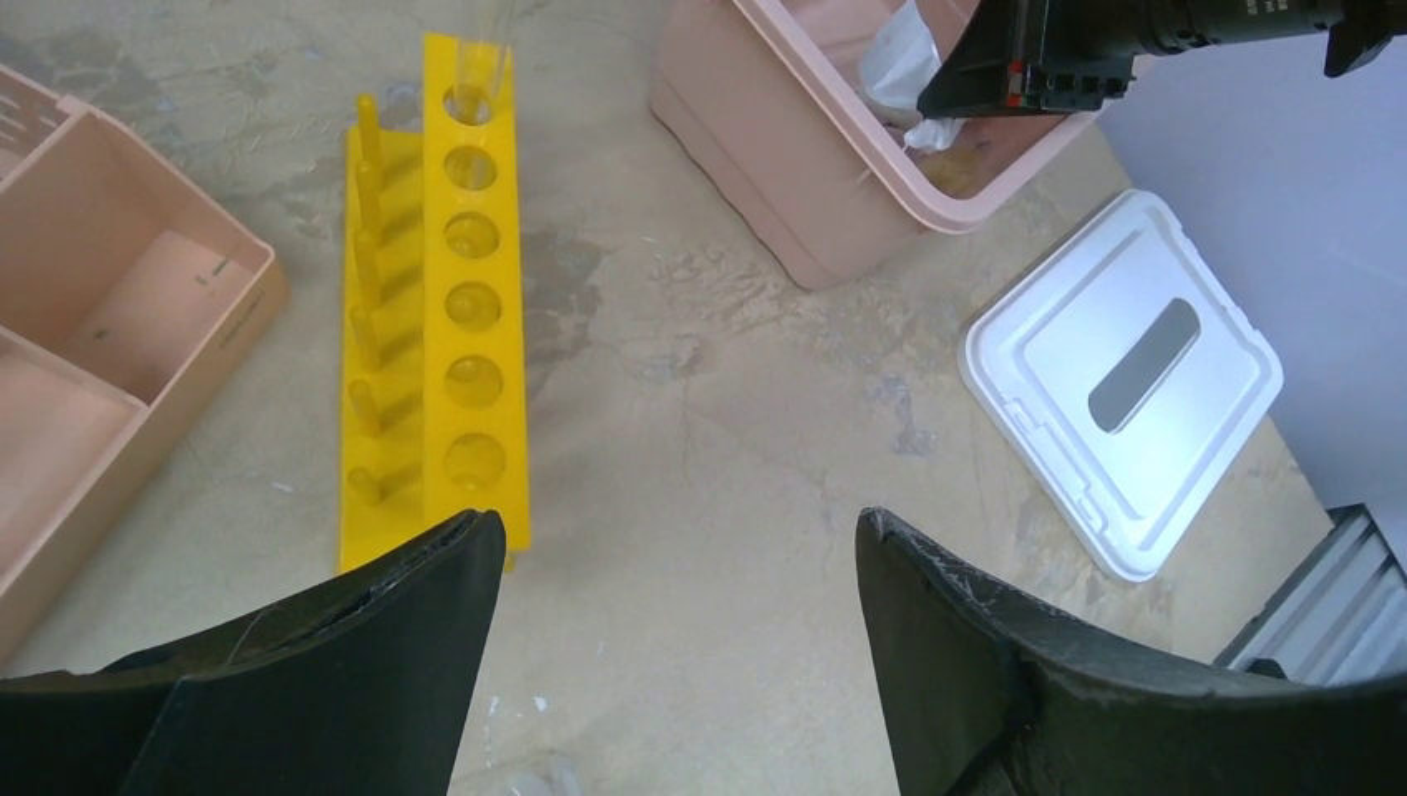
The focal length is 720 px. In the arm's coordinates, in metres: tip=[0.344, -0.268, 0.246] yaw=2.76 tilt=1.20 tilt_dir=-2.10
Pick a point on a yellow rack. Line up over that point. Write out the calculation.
Yellow rack: at (440, 332)
Going straight down, the gripper lands at: (533, 600)
Error right in the picture ≈ -0.057 m
Error up in the picture ≈ 0.094 m
Picture right, in the arm's axes = (cos(yaw), sin(yaw)) = (cos(2.76), sin(2.76)) = (-0.928, 0.372)
Picture up, in the arm's axes = (-sin(yaw), cos(yaw)) = (-0.372, -0.928)
Move = error right × picture right + error up × picture up = -0.057 × (-0.928, 0.372) + 0.094 × (-0.372, -0.928) = (0.018, -0.108) m
Target = tip + move = (0.344, -0.268) + (0.018, -0.108) = (0.362, -0.376) m
Distance to move = √(0.018² + (-0.108)²) = 0.109 m
Already lined up (within 0.02 m)? 0.109 ≥ 0.02, so no
